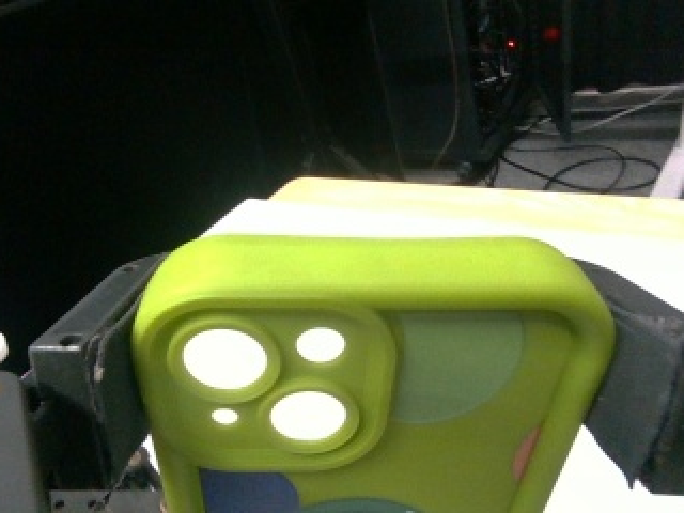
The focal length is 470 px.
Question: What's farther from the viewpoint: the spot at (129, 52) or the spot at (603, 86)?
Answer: spot at (603, 86)

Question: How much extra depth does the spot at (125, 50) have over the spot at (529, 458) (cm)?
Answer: 95.1

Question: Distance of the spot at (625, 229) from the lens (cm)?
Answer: 41.5

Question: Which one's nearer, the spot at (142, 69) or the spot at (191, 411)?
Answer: spot at (191, 411)

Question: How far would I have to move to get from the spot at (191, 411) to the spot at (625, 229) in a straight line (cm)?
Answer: 43.5

